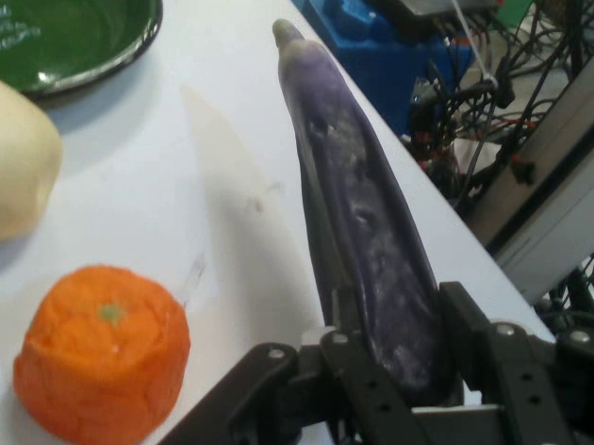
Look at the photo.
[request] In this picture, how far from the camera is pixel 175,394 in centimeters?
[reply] 22 cm
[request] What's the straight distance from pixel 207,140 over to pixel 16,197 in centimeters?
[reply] 13 cm
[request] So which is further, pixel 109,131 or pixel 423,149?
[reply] Pixel 423,149
